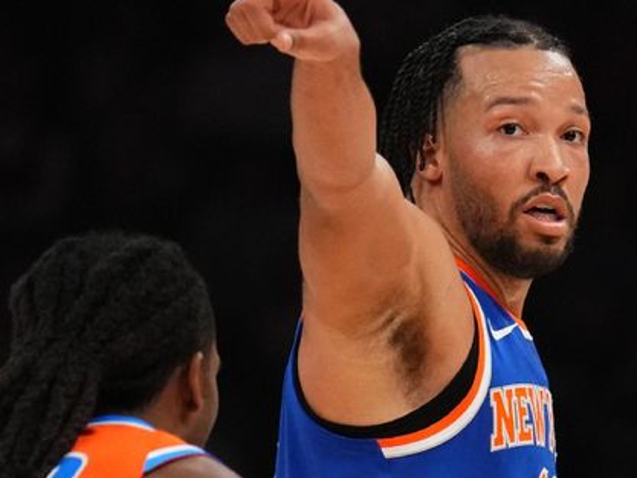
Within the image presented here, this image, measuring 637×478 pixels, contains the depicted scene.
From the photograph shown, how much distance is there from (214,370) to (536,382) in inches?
43.2

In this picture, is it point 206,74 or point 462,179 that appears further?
point 206,74

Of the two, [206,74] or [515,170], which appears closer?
[515,170]

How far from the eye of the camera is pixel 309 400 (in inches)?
288

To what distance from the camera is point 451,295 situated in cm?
729

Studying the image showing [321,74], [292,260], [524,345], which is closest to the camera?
[321,74]

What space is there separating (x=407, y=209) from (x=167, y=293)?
1.80 feet

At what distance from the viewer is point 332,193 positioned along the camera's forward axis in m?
6.67

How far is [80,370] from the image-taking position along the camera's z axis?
20.9 ft

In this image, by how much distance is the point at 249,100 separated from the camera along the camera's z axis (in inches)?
719

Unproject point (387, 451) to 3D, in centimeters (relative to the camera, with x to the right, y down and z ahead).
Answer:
(12, 38, 717)

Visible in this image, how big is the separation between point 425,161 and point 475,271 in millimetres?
380

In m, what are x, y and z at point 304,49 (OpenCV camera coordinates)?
(-0.02, -0.30, 6.43)

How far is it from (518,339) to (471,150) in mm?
417

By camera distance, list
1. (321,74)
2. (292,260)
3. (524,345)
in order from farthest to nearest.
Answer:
(292,260)
(524,345)
(321,74)

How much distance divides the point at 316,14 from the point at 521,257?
1541 mm

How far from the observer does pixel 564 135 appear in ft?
26.9

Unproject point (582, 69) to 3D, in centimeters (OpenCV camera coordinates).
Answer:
(127, -81, 1928)

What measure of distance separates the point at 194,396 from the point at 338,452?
0.62 meters

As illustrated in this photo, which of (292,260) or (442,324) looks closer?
(442,324)

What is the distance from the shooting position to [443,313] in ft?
23.8

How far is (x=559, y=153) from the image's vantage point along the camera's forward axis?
803cm

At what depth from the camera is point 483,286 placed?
795 centimetres
